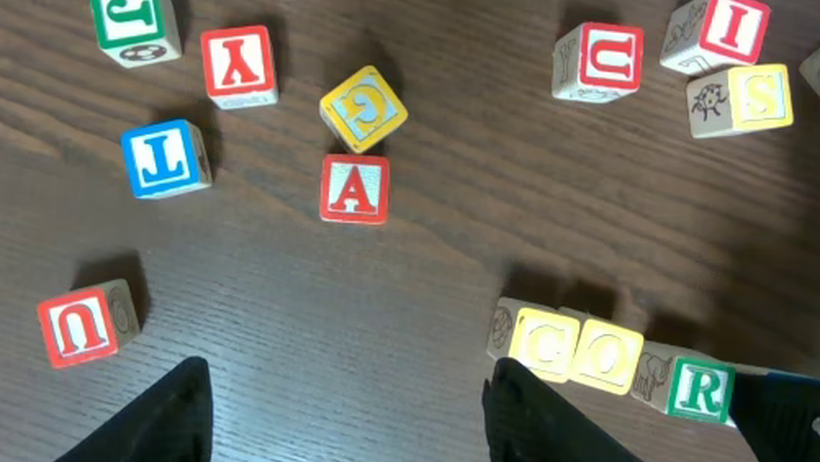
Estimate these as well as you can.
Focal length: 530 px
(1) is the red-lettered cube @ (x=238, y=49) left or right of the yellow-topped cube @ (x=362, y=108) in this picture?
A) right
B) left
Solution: B
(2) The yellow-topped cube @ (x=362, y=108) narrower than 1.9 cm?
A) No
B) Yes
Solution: A
